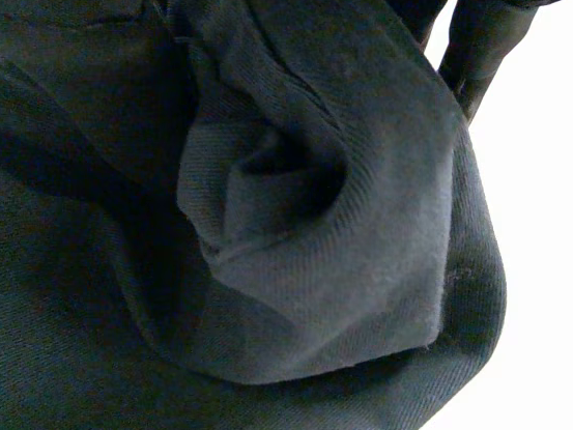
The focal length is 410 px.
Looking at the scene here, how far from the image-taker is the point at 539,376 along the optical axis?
533mm

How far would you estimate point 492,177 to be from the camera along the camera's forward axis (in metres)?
0.584

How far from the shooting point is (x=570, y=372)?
538mm

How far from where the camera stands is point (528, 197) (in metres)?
0.583

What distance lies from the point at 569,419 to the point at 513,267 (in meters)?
0.199

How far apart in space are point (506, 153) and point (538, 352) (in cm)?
27.7

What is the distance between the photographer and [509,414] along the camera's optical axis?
20.48 inches

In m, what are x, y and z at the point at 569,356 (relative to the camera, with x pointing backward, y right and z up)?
(-0.542, 0.375, -0.188)

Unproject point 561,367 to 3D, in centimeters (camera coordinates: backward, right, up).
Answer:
(-53.9, 36.1, -20.0)

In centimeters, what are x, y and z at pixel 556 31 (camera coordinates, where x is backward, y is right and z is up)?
(-64.6, 43.2, 29.3)

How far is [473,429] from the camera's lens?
51.3 cm

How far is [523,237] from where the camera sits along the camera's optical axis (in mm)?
570

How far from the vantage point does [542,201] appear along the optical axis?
0.584m

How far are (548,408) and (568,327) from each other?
4.27 inches

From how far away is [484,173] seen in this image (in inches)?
23.01
